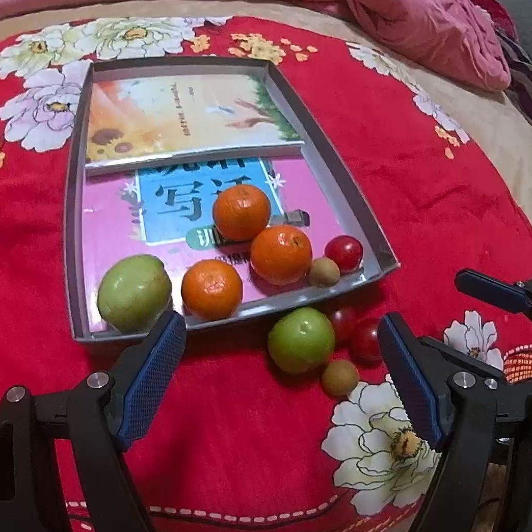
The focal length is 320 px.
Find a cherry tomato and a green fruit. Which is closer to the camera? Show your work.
Cherry tomato: pixel (366, 351), depth: about 20.9 cm
Green fruit: pixel (300, 340), depth: about 17.4 cm
Depths: 17.4 < 20.9
Answer: green fruit
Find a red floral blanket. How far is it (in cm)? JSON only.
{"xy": [246, 455], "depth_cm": 15.8}
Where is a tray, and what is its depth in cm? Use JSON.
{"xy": [111, 197], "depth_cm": 22.1}
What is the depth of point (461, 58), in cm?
61.9
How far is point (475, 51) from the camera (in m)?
0.618
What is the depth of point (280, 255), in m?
0.200
